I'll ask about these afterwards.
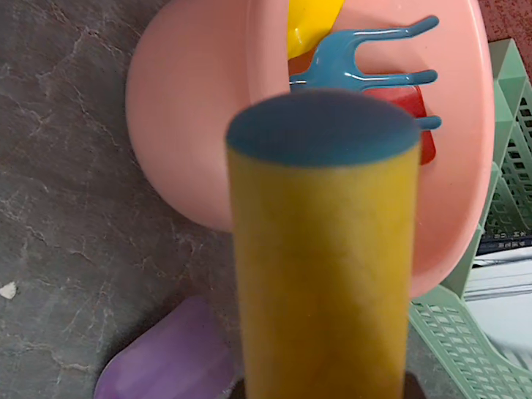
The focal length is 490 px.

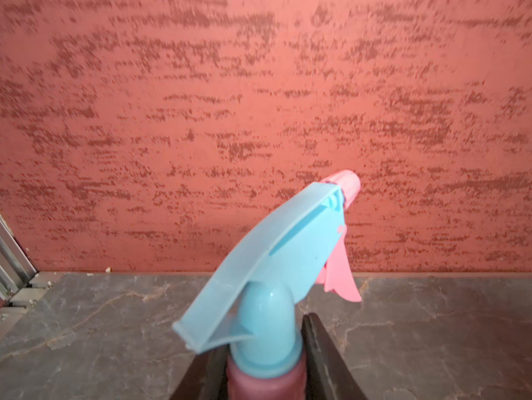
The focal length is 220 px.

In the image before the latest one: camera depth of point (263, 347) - 7 centimeters
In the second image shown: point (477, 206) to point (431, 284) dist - 11 centimeters
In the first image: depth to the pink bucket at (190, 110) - 26 centimeters
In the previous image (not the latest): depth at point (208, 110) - 25 centimeters
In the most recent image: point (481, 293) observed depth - 29 centimeters
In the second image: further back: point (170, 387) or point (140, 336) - point (140, 336)
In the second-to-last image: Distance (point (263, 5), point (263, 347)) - 15 centimeters
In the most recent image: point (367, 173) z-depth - 27 centimeters
